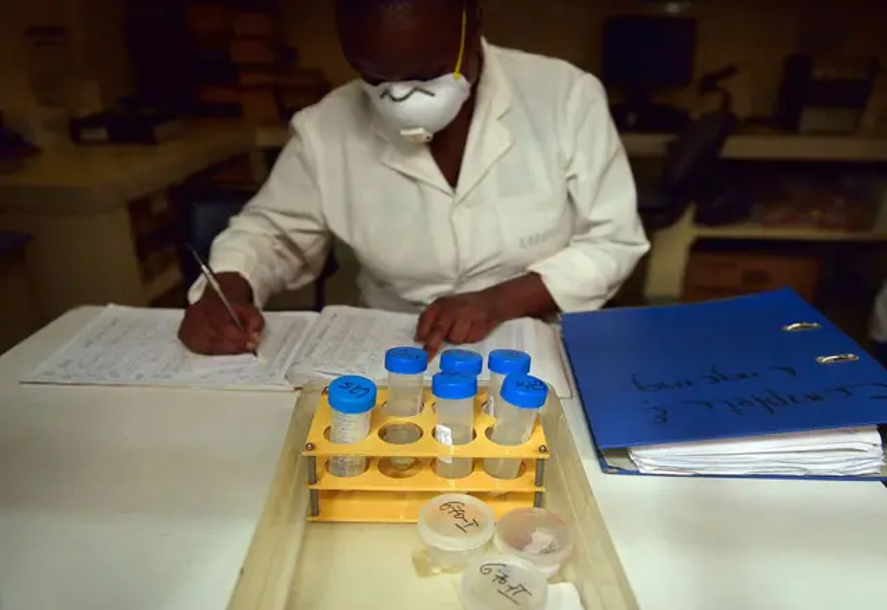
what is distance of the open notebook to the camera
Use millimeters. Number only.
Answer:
988
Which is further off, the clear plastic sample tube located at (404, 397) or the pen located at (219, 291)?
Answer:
pen
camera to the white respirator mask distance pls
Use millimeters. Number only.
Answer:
1049
